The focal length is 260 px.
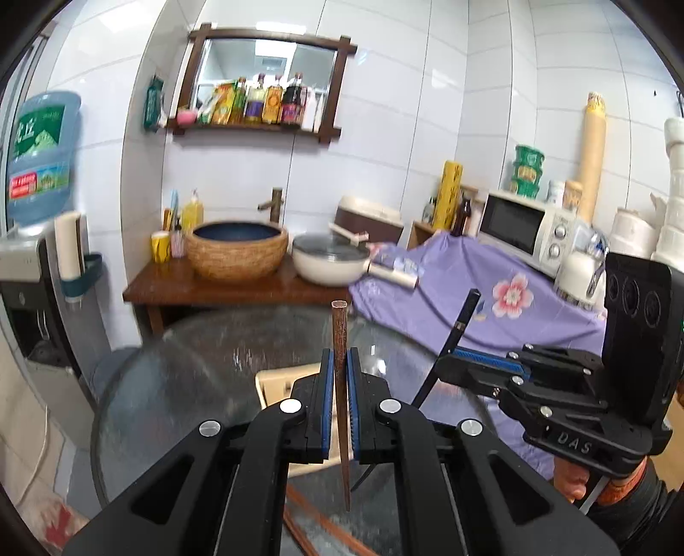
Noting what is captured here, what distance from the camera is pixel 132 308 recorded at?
71.0cm

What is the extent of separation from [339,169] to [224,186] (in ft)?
1.74

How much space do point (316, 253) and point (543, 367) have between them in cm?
76.5

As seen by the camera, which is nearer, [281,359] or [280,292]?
[281,359]

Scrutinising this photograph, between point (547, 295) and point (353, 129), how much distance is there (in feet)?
3.46

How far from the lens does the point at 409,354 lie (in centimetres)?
62.5

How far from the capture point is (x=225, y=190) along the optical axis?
3.330 feet

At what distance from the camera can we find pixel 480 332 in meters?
0.78

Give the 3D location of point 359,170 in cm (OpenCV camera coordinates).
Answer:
(8.4, -56.3, 116.2)

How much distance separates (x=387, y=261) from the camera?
0.93 meters

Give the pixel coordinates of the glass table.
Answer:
(179, 385)

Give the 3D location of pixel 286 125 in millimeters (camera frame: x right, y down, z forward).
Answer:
(-219, -645, 879)

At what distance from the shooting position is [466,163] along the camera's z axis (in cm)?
117.9

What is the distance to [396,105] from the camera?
3.451 ft

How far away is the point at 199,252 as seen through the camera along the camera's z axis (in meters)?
0.73

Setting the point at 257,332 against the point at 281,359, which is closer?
the point at 281,359

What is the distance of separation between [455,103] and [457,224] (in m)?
0.77

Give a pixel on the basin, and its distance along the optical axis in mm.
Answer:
(236,248), 732 mm
